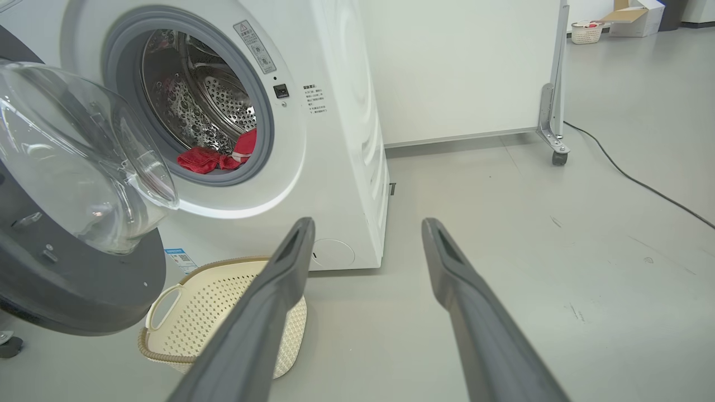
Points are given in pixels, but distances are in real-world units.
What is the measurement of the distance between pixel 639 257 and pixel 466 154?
2.074 feet

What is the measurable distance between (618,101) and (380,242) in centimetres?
128.4

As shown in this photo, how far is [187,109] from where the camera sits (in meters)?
0.642

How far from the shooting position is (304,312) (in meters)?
0.575

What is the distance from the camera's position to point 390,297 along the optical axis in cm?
60.7

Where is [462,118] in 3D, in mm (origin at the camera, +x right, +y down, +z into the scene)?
(374, -358, 959)

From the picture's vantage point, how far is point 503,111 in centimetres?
92.7

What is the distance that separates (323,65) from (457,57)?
637mm

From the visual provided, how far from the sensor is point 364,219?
568 millimetres

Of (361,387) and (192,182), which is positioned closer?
(361,387)

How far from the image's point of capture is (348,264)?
2.145 feet

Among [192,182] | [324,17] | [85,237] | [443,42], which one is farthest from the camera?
[443,42]

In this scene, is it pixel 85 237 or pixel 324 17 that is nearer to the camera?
pixel 85 237

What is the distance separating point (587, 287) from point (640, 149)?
647 millimetres

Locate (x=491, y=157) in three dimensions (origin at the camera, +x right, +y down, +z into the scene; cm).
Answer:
(49.3, -22.7, 98.8)

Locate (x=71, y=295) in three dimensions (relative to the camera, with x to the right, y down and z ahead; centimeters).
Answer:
(-26.5, 7.1, 24.2)

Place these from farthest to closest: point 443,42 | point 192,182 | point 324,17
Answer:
point 443,42 > point 192,182 > point 324,17

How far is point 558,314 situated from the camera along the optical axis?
489 millimetres

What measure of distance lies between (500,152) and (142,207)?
3.515 feet

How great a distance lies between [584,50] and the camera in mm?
1857

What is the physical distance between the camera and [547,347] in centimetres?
45.0

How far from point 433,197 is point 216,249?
25.37 inches

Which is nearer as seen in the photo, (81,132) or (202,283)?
(81,132)
